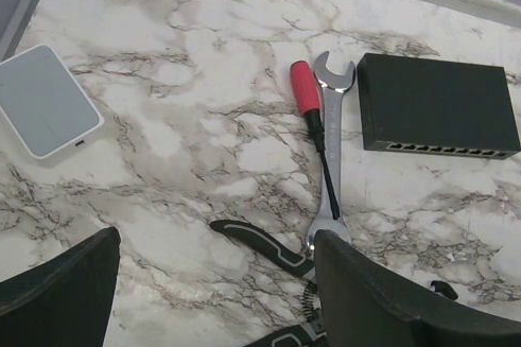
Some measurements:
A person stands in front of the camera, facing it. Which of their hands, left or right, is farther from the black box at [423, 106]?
right
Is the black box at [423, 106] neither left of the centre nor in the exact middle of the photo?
yes
